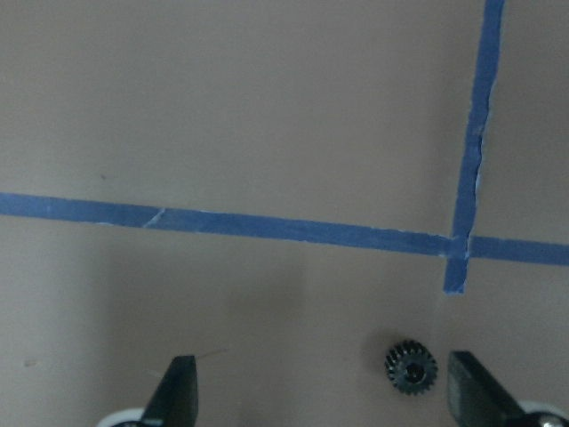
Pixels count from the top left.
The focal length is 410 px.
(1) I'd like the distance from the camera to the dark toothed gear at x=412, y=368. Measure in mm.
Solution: 188 mm
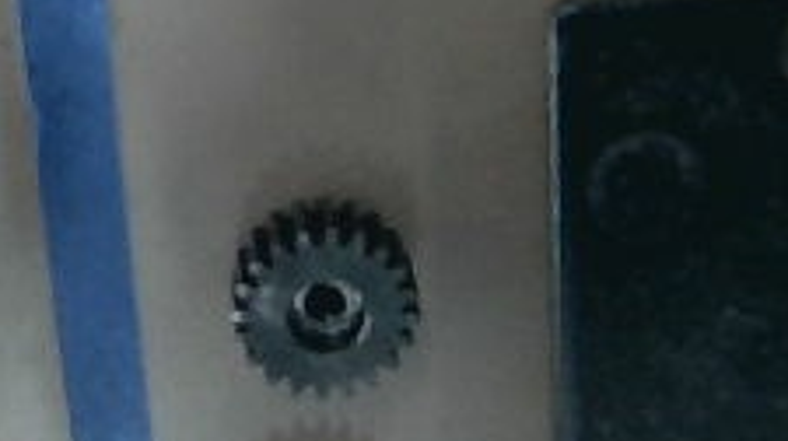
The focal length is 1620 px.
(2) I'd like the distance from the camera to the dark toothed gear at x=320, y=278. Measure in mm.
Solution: 184 mm
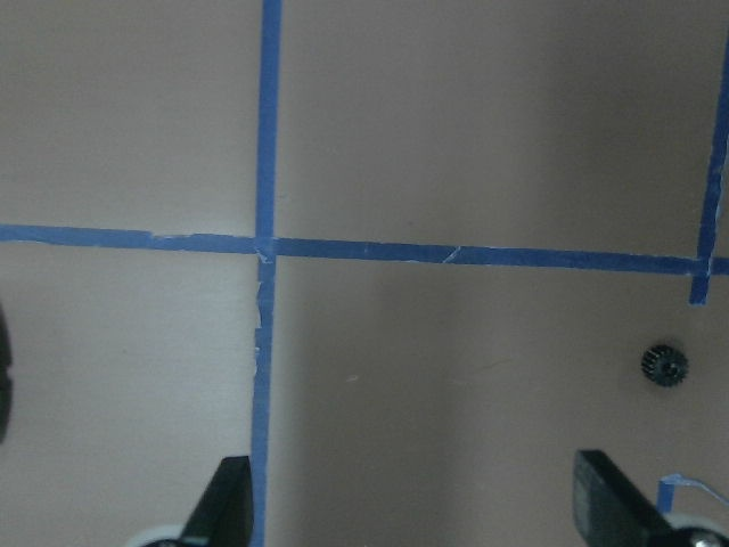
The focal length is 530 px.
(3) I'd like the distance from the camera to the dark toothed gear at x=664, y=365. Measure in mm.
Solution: 297 mm
